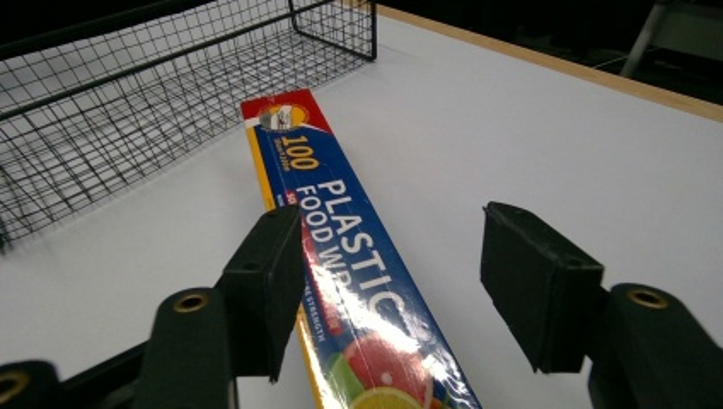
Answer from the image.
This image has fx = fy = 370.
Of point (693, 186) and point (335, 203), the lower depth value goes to point (335, 203).
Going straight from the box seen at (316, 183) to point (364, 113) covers 168 millimetres.
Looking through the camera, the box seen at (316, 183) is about 201 millimetres away.
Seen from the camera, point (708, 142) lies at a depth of 306 millimetres.
